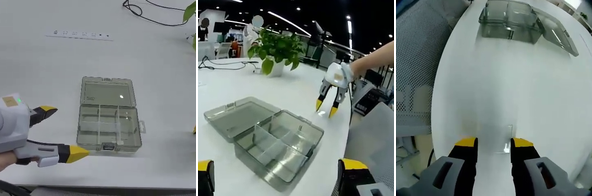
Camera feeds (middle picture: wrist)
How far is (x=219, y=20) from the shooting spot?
3.40 meters

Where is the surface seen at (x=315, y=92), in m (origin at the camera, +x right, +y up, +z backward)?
(0.108, 0.032, -0.662)

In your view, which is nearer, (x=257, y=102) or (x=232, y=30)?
(x=257, y=102)

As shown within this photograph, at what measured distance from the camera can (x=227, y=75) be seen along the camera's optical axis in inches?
21.77

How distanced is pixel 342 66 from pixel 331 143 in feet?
0.70

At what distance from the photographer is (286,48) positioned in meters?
0.63

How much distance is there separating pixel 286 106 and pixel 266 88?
15.4 cm

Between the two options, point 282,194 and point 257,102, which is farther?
point 257,102

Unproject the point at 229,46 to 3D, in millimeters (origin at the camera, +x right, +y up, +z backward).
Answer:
(-1591, 1361, -2447)

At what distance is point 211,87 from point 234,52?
368.9 centimetres

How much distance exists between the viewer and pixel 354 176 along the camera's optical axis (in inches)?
2.83

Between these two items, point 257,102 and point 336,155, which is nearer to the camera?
point 336,155

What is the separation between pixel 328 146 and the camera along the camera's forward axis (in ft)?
0.93

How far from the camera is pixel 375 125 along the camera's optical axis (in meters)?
0.29

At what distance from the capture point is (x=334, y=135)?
336mm

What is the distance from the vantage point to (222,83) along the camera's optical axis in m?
0.45

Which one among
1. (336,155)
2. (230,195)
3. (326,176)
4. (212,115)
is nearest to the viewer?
(230,195)

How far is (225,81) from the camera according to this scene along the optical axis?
47.6 cm

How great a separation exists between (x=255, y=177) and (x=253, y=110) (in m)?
0.17

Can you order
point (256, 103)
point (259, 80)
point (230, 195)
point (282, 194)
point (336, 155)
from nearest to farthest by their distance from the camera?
point (230, 195), point (282, 194), point (336, 155), point (256, 103), point (259, 80)

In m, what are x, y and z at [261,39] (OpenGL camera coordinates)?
(-0.202, 0.377, -0.658)

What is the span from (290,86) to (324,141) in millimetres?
400

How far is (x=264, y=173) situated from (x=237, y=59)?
3.820ft
